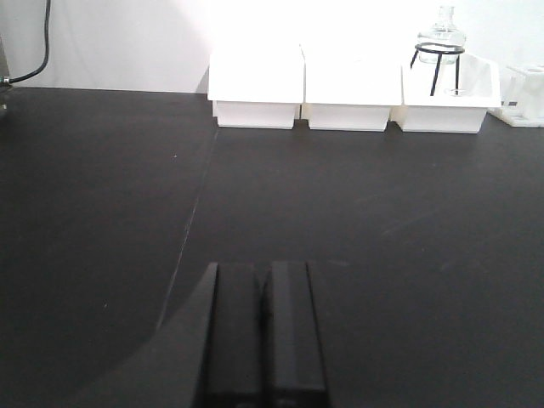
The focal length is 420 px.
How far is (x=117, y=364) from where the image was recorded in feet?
0.952

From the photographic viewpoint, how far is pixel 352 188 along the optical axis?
530 mm

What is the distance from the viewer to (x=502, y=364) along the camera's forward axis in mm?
300

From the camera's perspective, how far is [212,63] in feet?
2.218

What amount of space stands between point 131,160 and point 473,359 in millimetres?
459

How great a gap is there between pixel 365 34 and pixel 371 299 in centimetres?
63.5

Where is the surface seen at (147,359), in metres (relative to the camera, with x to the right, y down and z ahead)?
(-0.020, 0.031, 0.076)

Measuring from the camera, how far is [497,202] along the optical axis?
50.6 cm

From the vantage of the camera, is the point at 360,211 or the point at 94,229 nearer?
the point at 94,229

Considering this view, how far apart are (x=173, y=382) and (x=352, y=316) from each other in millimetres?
288

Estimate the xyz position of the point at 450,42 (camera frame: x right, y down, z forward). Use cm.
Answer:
(30.4, -23.4, 68.8)

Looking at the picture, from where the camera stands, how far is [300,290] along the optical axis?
9.8 cm

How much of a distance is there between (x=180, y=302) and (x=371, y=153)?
392mm

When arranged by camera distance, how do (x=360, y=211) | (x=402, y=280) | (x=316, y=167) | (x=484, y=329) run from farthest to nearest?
(x=316, y=167)
(x=360, y=211)
(x=402, y=280)
(x=484, y=329)

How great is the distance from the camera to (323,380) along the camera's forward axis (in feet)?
0.243

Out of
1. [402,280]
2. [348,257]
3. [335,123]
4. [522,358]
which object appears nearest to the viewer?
[522,358]

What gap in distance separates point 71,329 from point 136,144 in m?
0.364

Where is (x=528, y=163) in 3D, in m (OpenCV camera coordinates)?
(0.382, -0.033, 0.612)

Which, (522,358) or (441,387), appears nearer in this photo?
(441,387)

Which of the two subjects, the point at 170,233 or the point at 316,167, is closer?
the point at 170,233

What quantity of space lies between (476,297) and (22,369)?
1.149ft

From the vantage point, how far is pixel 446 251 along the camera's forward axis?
16.39 inches

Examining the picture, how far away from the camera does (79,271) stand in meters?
0.373
